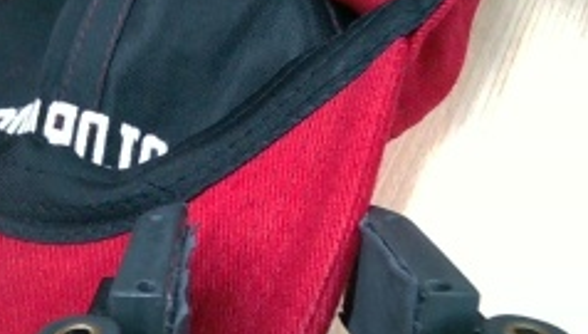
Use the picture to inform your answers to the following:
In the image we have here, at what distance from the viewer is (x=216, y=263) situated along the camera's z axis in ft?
0.327

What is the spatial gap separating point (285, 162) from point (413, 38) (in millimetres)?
34

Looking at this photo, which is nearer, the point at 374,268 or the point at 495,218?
the point at 374,268

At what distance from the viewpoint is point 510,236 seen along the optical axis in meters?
0.152

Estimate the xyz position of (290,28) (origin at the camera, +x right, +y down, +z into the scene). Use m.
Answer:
(-0.002, -0.040, 0.163)

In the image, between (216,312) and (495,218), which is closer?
(216,312)

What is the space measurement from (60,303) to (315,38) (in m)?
0.103

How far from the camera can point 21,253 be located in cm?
12.6

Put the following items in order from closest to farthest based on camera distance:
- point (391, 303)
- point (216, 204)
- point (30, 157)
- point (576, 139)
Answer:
point (391, 303) → point (216, 204) → point (30, 157) → point (576, 139)

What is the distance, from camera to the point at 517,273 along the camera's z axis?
0.147 meters

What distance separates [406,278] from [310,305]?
0.70 inches

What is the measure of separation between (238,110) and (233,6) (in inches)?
1.39

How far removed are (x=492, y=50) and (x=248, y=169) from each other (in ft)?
0.362

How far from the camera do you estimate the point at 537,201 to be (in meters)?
0.159

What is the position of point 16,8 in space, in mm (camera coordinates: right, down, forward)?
(-97, -56, 181)

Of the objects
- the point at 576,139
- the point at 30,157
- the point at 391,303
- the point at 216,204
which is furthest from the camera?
the point at 576,139

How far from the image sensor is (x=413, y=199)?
0.157 meters

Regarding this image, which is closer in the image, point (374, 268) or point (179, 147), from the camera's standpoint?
point (374, 268)

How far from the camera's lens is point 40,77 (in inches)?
6.08

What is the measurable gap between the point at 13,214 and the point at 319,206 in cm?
8.5

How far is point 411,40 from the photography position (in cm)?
11.0

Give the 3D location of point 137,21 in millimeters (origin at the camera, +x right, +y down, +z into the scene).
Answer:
(-46, -42, 155)

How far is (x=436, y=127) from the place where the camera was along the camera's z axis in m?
0.171
